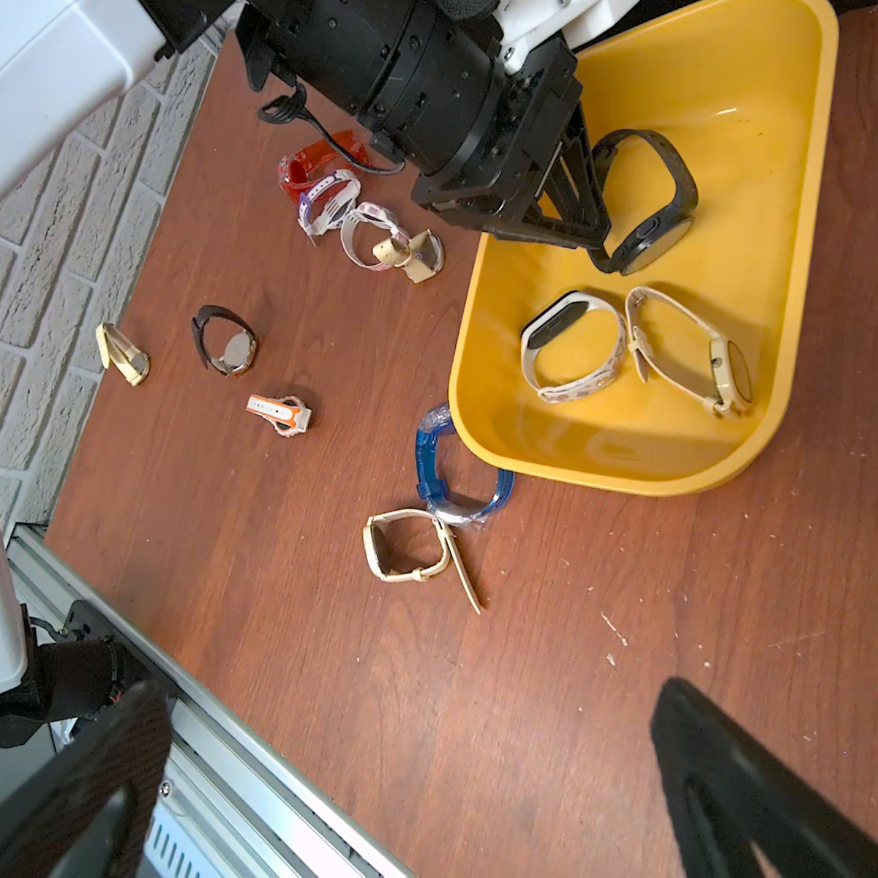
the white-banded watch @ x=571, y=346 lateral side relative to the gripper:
Right.
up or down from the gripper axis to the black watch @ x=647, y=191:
Up.
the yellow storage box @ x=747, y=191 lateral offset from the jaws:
19 centimeters right.
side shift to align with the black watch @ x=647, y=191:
15 centimeters right.
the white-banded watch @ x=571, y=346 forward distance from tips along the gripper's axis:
25 centimeters.
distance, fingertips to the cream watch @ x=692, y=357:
26 centimeters.
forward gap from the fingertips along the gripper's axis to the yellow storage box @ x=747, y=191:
26 centimeters.
